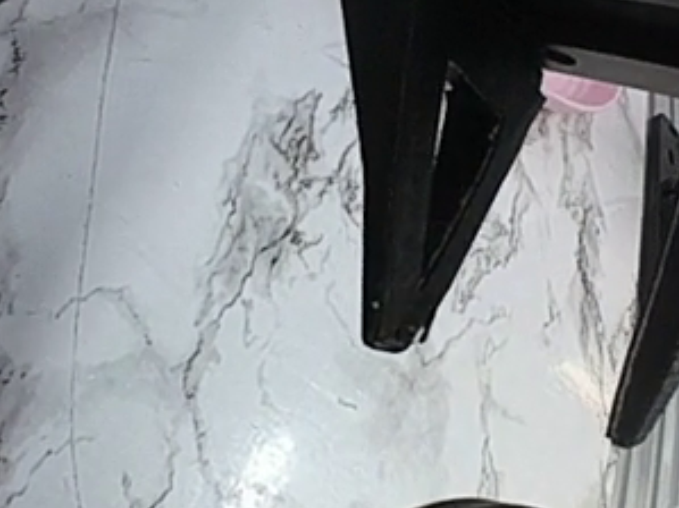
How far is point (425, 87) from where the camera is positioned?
137 millimetres

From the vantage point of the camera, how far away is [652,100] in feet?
1.757

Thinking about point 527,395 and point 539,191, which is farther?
point 539,191

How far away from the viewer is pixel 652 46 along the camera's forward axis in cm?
14.6

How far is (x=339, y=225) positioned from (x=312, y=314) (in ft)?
0.129

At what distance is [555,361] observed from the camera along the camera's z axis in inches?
13.04

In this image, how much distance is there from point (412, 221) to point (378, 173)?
0.038 ft

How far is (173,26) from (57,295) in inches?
4.36

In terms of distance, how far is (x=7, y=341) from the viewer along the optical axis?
0.601 ft

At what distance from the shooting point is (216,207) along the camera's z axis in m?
0.242

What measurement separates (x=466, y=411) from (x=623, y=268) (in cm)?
17.1

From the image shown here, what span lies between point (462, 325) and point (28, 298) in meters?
0.169

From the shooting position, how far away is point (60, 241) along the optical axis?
0.203 m

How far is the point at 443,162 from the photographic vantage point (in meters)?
0.165

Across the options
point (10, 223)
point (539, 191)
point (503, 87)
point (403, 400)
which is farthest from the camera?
point (539, 191)

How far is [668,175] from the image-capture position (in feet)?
1.593

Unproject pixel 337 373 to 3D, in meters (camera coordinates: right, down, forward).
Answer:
(-0.001, 0.039, 0.250)

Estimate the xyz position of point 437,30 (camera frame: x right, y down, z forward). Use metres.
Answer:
(0.018, -0.041, 0.136)

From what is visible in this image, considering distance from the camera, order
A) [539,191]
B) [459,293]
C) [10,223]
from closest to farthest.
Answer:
[10,223]
[459,293]
[539,191]

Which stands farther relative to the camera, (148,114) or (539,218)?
(539,218)

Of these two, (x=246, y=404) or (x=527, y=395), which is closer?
(x=246, y=404)

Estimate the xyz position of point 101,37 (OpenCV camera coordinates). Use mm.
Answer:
(-78, -70, 236)

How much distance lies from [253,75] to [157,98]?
4.5 centimetres
